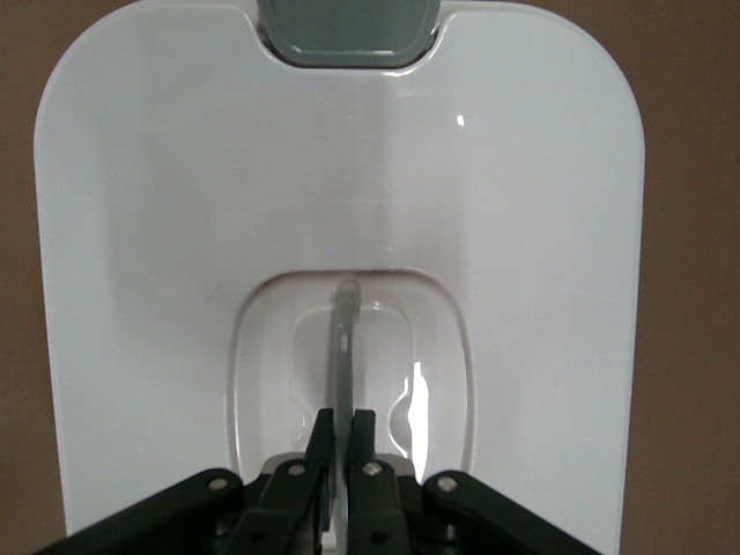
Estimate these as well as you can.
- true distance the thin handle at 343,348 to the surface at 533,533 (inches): 3.5
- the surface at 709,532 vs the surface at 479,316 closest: surface at 479,316
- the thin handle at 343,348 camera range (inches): 6.4
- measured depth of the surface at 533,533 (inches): 3.7
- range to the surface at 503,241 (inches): 7.0
